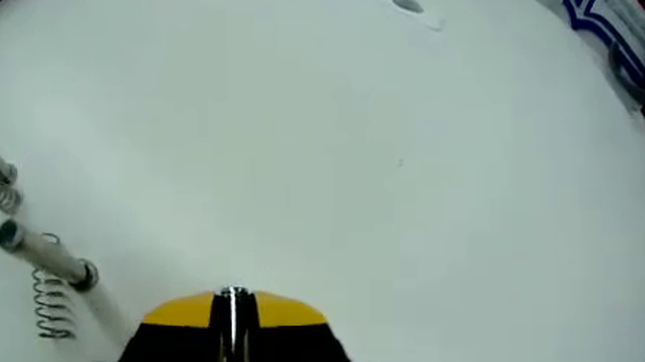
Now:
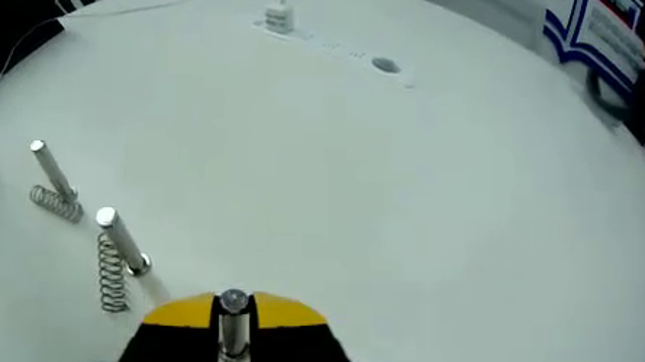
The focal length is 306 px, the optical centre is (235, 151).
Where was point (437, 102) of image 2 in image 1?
[466, 52]
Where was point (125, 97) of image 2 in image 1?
[84, 42]
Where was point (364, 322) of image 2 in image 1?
[381, 357]
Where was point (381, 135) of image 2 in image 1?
[407, 88]
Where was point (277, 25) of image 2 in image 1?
out of view
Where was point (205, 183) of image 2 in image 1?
[171, 153]
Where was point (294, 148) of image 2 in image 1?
[296, 102]
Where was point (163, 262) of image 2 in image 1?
[113, 271]
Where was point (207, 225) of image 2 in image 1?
[173, 216]
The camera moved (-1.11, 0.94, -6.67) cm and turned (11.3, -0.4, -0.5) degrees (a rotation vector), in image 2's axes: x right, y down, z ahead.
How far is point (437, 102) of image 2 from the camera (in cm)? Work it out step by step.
Match in image 1: (466, 52)
Lens distortion: too large to triangulate
Depth ~ 30.6 cm
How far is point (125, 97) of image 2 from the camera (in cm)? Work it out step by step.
Match in image 1: (84, 42)
Lens distortion: too large to triangulate
Depth ~ 31.9 cm
